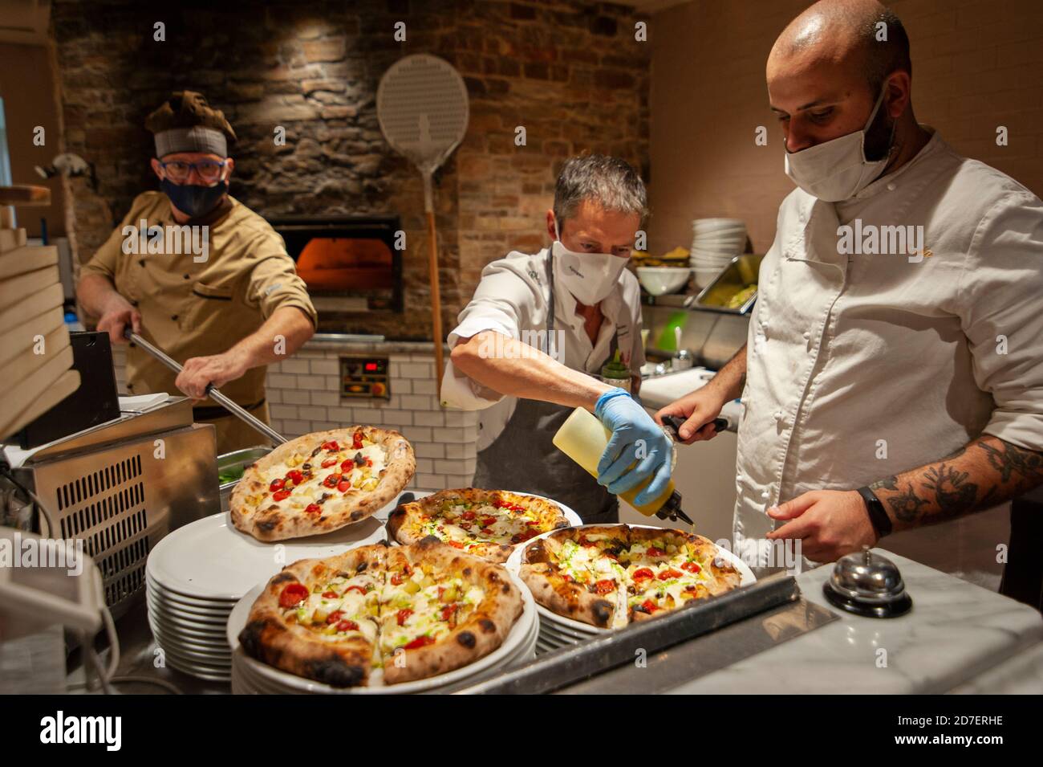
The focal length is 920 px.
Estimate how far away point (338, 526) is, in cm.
125.7
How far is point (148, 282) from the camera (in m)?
2.280
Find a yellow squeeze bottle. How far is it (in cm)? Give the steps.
Location: (590, 452)
Endpoints: (562, 424), (691, 523)
Size in pixels = sqrt((691 - 562)^2 + (523 - 424)^2) = 163 px
True size ≈ 22.9 cm
Distance from the camera = focal length * true size / size in pixels = 920 * 22.9 / 163 = 129.3 cm
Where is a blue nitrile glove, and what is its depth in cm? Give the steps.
Location: (632, 446)
Endpoints: (614, 389), (649, 502)
Size in pixels = sqrt((649 - 614)^2 + (502 - 389)^2) = 118 px
True size ≈ 16.2 cm
Distance from the camera = focal length * true size / size in pixels = 920 * 16.2 / 118 = 126.3 cm
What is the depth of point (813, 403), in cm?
156.4
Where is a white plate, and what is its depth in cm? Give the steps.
Location: (403, 687)
Endpoints: (233, 658), (530, 640)
Size in pixels = sqrt((530 - 233)^2 + (658 - 640)^2) = 298 px
True size ≈ 29.2 cm
Distance from the camera = focal length * true size / size in pixels = 920 * 29.2 / 298 = 90.1 cm
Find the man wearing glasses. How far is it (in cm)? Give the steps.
Location: (198, 282)
Endpoints: (167, 100), (226, 450)
Size in pixels = sqrt((226 - 167)^2 + (450 - 100)^2) = 355 px
True size ≈ 86.8 cm
Distance from the camera = focal length * true size / size in pixels = 920 * 86.8 / 355 = 224.9 cm
